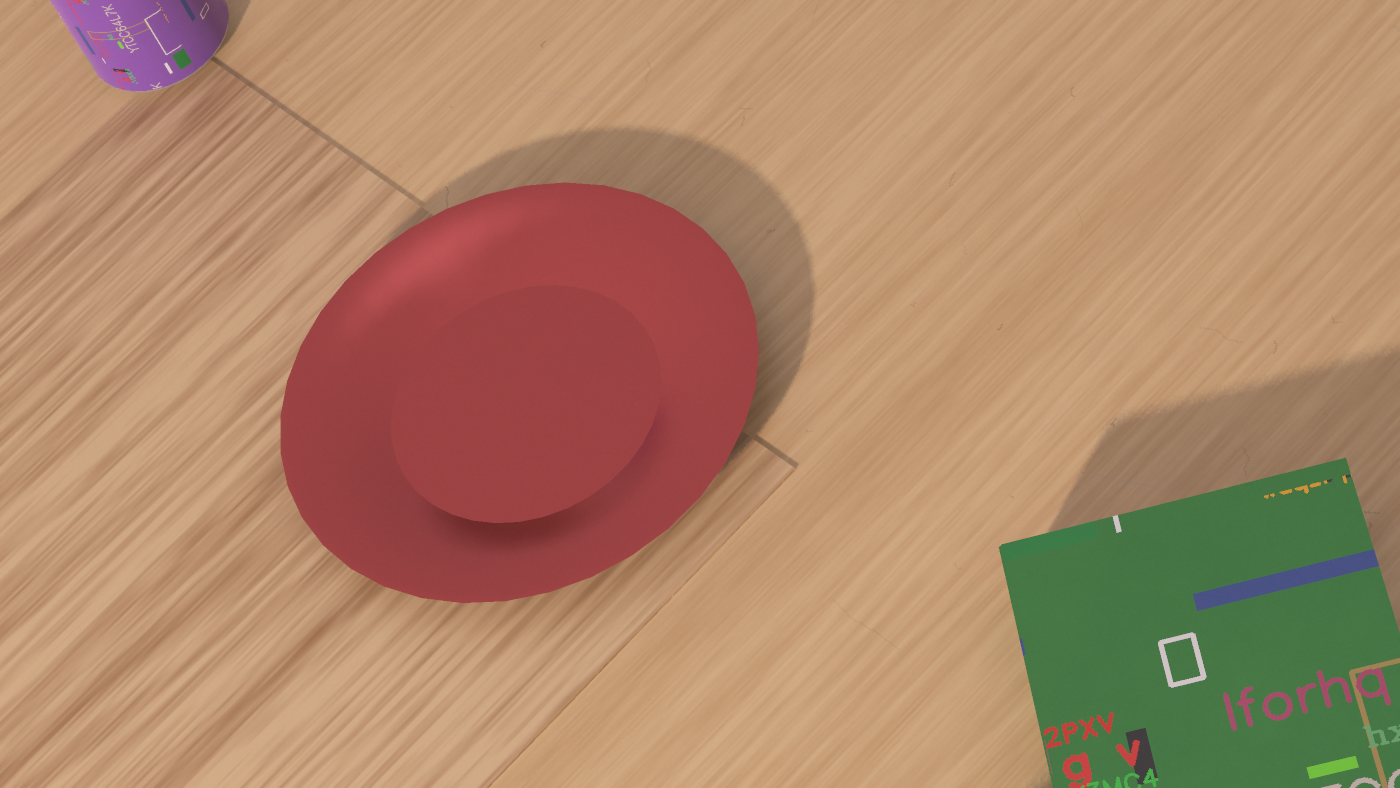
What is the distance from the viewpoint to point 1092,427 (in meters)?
1.209

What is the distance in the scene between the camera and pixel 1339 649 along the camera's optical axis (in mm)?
1096

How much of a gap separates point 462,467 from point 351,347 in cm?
7.6

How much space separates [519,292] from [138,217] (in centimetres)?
18.9

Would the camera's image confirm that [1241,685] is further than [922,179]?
No

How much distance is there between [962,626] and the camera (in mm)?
1176

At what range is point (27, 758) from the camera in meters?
1.246

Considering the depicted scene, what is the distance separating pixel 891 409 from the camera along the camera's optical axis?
1236 millimetres

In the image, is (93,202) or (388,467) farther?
(93,202)

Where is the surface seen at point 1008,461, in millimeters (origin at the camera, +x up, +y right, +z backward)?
(-25, 116, -1210)

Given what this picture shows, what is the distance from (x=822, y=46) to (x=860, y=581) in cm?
26.0

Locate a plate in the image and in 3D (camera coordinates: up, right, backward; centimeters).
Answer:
(519,392), at (0.1, -7.1, -127.8)

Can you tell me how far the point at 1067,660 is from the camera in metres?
1.120

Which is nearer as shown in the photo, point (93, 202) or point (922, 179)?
point (922, 179)

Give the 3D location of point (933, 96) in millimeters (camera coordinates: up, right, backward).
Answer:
(121, 95, -1315)

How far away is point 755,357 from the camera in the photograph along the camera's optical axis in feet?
4.080

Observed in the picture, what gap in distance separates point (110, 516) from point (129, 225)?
0.148m

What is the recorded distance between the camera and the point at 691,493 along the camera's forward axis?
1.217 meters
